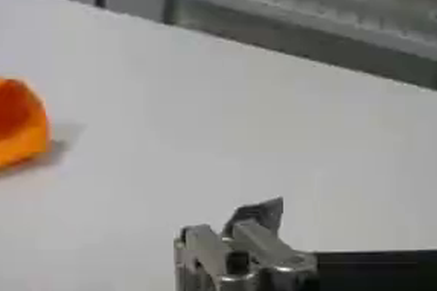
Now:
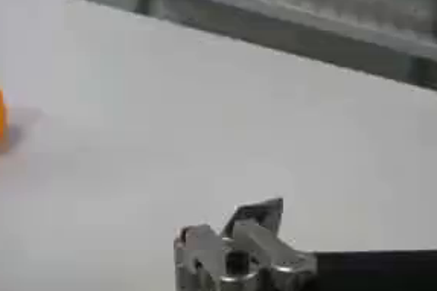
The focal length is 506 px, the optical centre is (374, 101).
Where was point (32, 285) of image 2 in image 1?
out of view
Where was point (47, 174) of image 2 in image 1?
[88, 186]
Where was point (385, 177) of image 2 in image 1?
[419, 186]
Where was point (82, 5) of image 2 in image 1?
[113, 16]
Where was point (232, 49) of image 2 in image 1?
[260, 58]
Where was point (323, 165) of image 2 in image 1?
[356, 174]
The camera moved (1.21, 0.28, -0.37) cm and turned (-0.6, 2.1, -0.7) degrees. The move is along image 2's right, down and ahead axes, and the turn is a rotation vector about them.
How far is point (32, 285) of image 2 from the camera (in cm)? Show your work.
Same point in image 1: out of view, so can't triangulate
Estimated depth: about 24.6 cm
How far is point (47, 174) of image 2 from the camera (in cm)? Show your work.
Same point in image 1: (88, 186)
Lens distortion: small
With the camera's turn undone = (88, 186) rotated by (0.6, -2.1, 0.7) degrees = (62, 179)
Disparity in x = 62 - 47 = 15 px
Pixels from centre = 62 - 374 = -312 px
Depth = (focal length * move right - pixels from centre * move ahead) / disparity = (506 * 1.21 - (-312) * (-0.37)) / 15 = (612.26 - 115.44) / 15 = 496.82 / 15 = 33.1 cm
